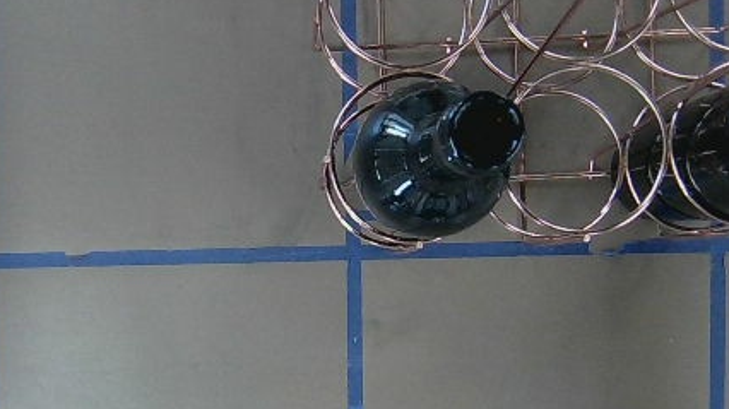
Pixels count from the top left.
How much is the width of the bottle @ <414, 171> (inches)? Use a full sentence. Answer: The bottle @ <414, 171> is approximately 2.7 inches in width.
